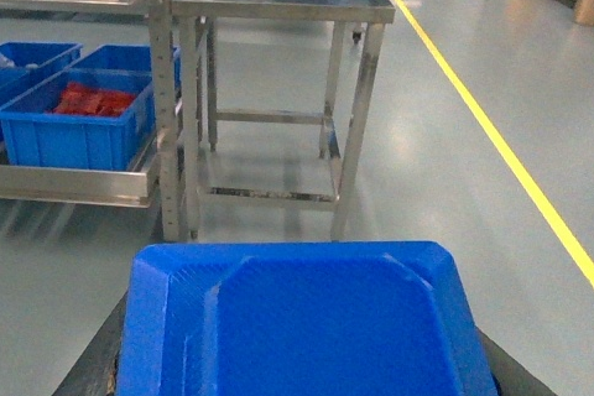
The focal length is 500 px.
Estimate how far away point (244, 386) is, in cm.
6.1
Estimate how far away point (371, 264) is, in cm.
6.9
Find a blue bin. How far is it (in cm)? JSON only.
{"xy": [274, 352], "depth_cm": 6.4}
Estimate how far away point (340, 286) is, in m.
0.07
